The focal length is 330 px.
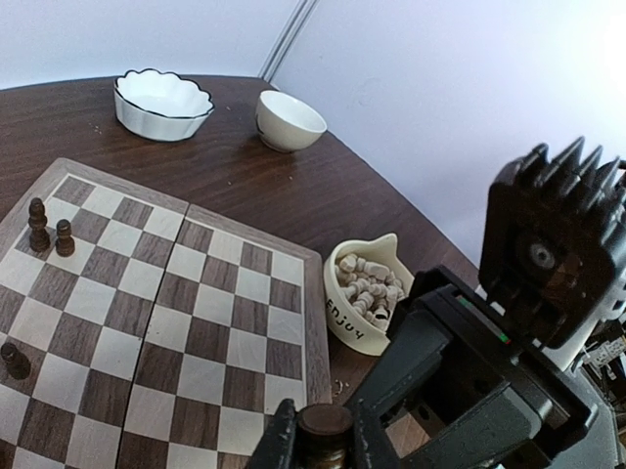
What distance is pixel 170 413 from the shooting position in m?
0.165

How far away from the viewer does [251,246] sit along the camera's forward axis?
297mm

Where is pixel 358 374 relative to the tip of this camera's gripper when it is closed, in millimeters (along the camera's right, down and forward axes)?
(32, 70, 198)

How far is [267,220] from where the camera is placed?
37.4 cm

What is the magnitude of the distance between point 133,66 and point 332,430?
619 mm

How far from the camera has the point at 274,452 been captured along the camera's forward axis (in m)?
0.064

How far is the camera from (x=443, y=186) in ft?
2.131

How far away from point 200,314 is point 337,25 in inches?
27.89

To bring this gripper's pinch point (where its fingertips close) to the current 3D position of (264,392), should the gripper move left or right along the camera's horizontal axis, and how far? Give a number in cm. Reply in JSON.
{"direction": "left", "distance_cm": 4.1}

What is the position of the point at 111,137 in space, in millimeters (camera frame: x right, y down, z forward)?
(-252, -126, 323)

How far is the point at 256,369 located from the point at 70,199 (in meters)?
0.205

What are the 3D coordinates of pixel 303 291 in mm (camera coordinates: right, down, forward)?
(-17, 44, 295)

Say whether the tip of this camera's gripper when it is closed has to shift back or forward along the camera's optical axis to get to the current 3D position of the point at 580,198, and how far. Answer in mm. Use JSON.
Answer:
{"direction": "back", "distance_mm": 43}

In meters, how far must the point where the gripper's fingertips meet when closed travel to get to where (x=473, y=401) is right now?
0.059

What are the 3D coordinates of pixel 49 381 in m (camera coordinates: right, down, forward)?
(-0.157, 0.080, 0.133)

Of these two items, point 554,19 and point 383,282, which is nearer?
point 383,282

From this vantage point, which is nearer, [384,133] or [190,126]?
[190,126]

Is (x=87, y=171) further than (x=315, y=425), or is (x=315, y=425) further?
(x=87, y=171)

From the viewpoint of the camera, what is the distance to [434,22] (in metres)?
0.544

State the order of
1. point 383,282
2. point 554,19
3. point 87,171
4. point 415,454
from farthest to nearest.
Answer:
point 554,19 → point 383,282 → point 87,171 → point 415,454

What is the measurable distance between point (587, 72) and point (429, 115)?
342 millimetres

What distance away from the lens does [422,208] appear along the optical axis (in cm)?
69.2

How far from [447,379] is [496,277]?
56 millimetres

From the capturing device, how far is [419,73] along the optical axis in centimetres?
60.0

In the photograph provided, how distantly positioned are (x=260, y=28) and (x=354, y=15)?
0.214m

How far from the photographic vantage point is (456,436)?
0.086 meters

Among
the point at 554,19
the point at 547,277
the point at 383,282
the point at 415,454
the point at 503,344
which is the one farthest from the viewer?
the point at 554,19
